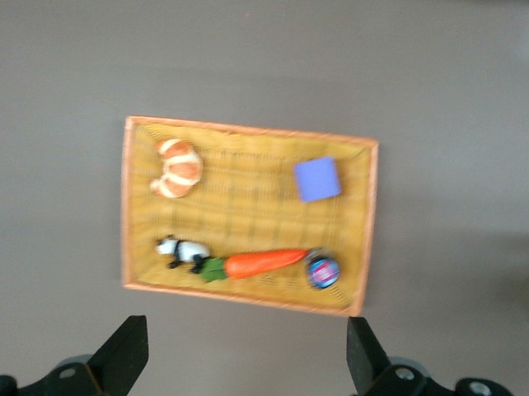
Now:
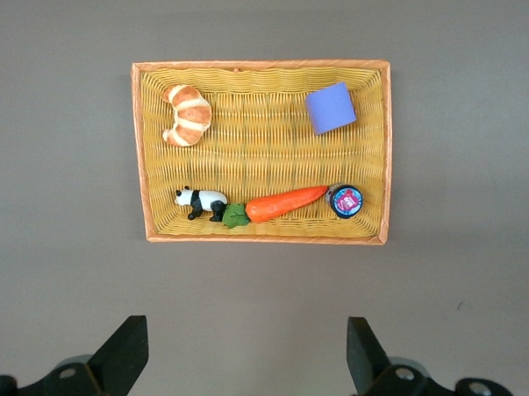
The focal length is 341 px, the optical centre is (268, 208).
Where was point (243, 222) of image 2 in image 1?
[221, 276]
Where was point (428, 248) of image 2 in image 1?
[402, 318]
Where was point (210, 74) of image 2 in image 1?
[203, 133]
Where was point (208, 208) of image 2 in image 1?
[189, 259]
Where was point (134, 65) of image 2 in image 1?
[129, 118]
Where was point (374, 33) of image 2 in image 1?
[366, 107]
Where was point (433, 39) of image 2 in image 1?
[423, 119]
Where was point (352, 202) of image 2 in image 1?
[328, 274]
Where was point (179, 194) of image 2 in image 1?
[161, 243]
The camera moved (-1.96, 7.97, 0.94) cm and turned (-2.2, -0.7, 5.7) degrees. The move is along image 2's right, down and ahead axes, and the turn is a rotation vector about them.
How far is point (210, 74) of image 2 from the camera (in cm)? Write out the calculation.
Match in image 1: (203, 133)
Lens distortion: small
Corrected for the turn = (203, 133) rotated by (2.2, 0.7, -5.7) degrees = (199, 126)
Disparity in y = 126 - 74 = 52 px
Pixels from centre = 126 - 208 = -82 px
Depth = (focal length * move down - pixels from centre * move ahead) / disparity = (341 * 7.97 - (-82) * 0.94) / 52 = (2717.77 - (-77.08)) / 52 = 2794.85 / 52 = 53.7 cm
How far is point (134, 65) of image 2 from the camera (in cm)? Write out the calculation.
Match in image 1: (129, 118)
Lens distortion: small
Corrected for the turn = (129, 118) rotated by (2.2, 0.7, -5.7) degrees = (124, 119)
Disparity in y = 119 - 65 = 54 px
Pixels from centre = 119 - 208 = -89 px
Depth = (focal length * move down - pixels from centre * move ahead) / disparity = (341 * 7.97 - (-89) * 0.94) / 54 = (2717.77 - (-83.66)) / 54 = 2801.43 / 54 = 51.9 cm
